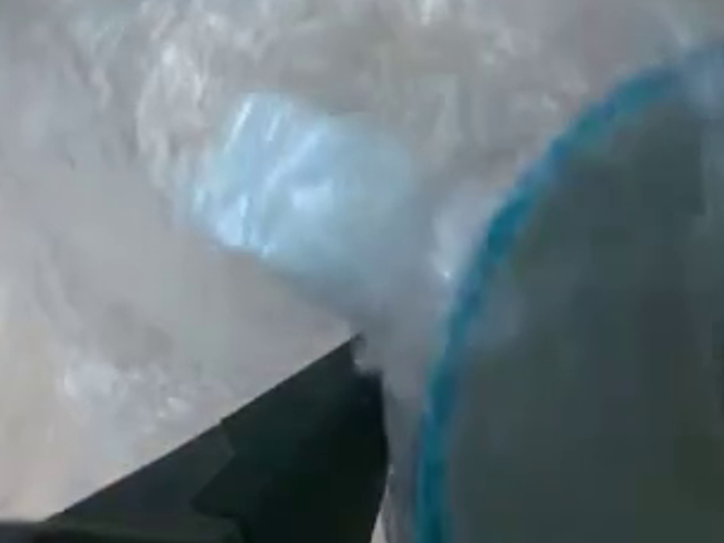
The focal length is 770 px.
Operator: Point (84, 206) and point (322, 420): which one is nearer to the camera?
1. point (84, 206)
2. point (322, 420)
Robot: 2.
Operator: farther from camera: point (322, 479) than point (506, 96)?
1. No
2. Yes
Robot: 1.
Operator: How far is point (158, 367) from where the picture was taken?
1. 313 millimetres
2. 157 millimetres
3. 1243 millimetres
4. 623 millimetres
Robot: 2.
